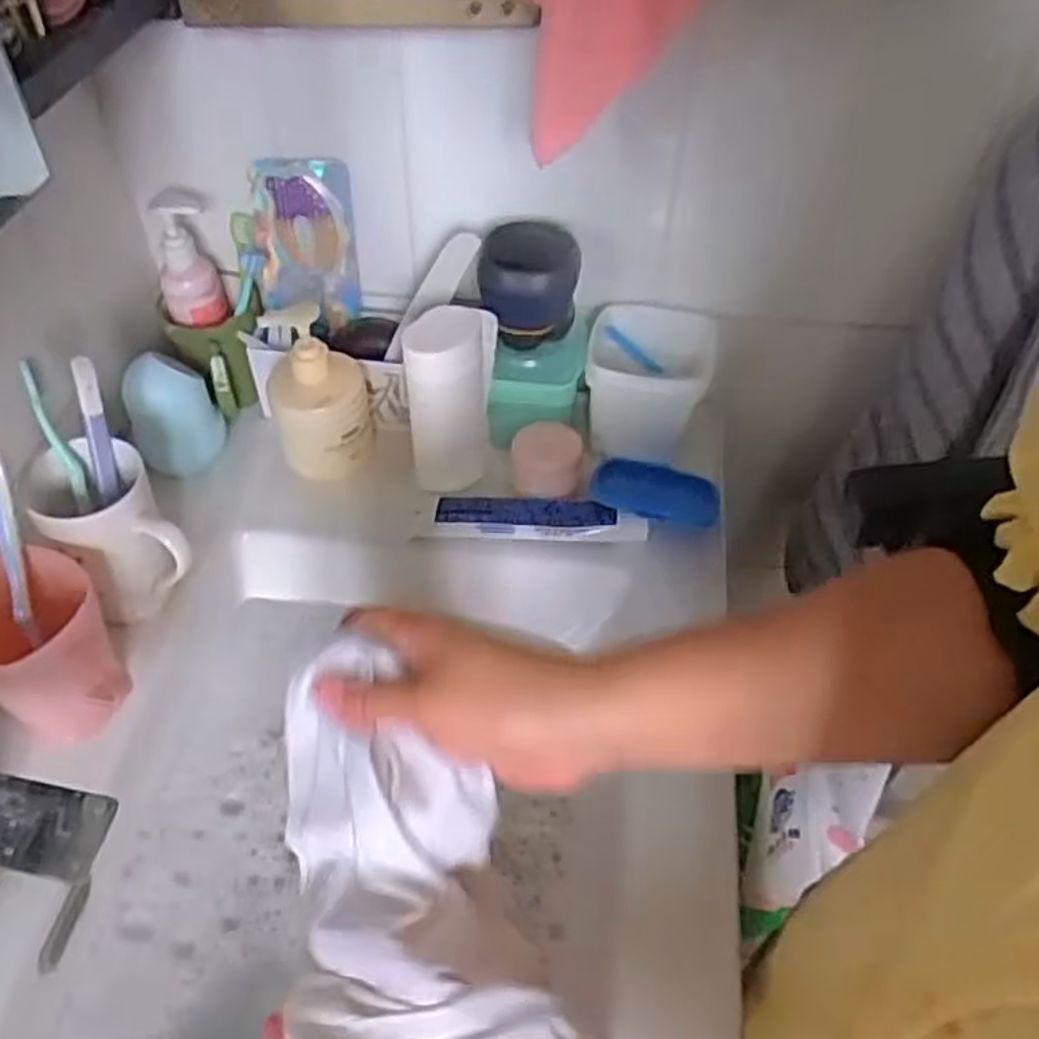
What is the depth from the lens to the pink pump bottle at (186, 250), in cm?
70.7
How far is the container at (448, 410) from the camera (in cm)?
65.9
